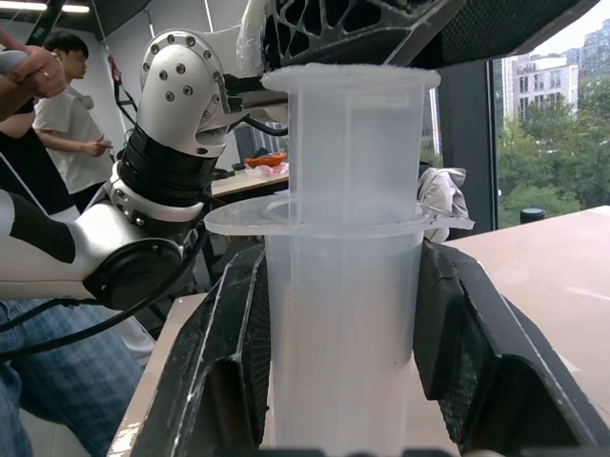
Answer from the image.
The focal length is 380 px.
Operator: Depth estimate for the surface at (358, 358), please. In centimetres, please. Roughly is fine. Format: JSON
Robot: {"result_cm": 8}
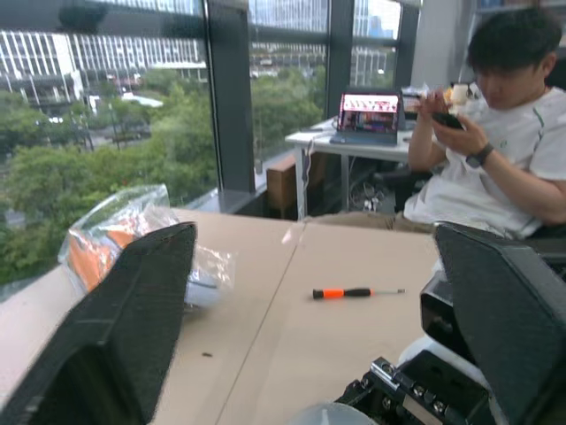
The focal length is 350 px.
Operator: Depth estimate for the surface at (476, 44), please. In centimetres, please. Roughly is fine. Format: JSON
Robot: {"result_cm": 88}
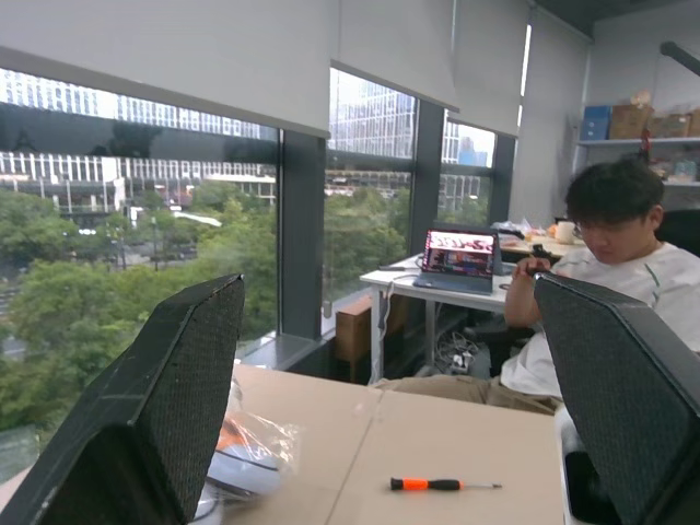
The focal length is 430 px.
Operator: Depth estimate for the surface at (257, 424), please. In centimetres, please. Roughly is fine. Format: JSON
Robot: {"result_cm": 49}
